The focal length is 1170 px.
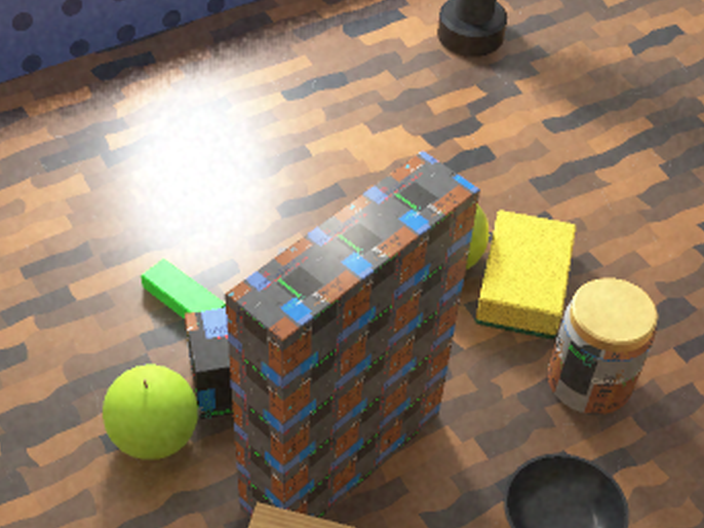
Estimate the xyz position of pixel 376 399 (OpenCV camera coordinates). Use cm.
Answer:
(1.9, 10.4, 89.2)

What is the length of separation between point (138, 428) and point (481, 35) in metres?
0.627

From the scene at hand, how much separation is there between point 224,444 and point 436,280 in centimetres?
26.8

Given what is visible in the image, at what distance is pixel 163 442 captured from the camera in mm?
940

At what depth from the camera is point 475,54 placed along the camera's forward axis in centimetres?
133.5

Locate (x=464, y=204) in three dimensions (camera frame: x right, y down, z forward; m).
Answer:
(0.077, -0.040, 0.806)

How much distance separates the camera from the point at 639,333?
3.146ft

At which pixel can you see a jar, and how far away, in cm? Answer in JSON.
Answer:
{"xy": [602, 346], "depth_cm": 95.9}

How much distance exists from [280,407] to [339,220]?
0.430 feet

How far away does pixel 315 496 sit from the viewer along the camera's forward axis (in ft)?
2.995

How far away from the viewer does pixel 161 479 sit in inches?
38.18

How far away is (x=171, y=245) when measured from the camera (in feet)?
3.744

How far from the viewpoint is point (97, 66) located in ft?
4.296

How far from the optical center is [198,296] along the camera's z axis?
42.35 inches

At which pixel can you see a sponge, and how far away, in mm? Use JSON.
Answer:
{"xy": [526, 276], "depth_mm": 1083}
